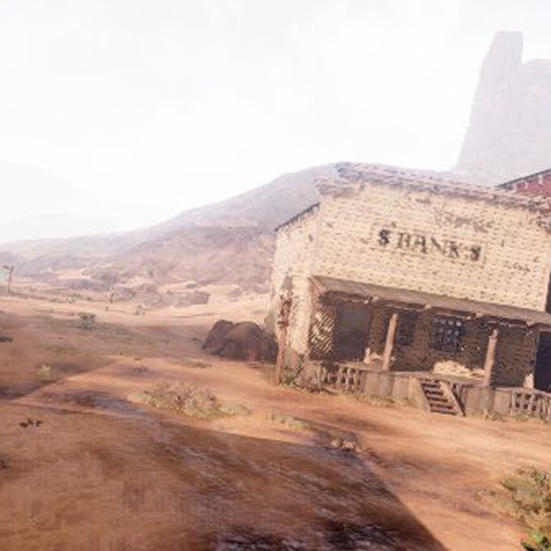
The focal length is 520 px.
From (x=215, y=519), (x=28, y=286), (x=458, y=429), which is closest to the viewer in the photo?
(x=215, y=519)

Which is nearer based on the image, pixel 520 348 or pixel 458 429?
pixel 458 429

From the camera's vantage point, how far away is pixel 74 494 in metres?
6.85

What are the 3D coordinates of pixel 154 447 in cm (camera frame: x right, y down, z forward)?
(-226, 317, 932)

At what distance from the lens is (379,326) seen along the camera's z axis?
22061mm

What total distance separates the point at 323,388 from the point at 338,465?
7.27 m

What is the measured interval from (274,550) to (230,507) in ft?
3.94

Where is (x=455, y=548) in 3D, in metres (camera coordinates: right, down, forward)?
(2.52, 3.90, 7.61)

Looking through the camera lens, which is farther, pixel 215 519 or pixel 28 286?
pixel 28 286

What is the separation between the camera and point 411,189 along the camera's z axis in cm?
2238

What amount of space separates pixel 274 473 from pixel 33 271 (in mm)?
61070

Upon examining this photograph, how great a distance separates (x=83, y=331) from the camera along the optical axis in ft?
81.3

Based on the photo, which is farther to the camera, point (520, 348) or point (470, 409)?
point (520, 348)

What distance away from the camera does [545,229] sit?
2323cm

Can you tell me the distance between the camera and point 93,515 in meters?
6.42

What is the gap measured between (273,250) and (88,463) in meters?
50.2

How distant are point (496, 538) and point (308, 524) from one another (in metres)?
3.03

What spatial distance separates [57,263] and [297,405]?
5624 cm

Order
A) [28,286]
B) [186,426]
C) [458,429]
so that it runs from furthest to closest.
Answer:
[28,286], [458,429], [186,426]

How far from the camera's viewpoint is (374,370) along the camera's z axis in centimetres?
1993

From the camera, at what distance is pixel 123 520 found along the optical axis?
21.1 feet

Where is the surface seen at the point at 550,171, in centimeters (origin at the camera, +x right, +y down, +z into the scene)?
(1303, -492, 2677)

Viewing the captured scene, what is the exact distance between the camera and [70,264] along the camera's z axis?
208 ft
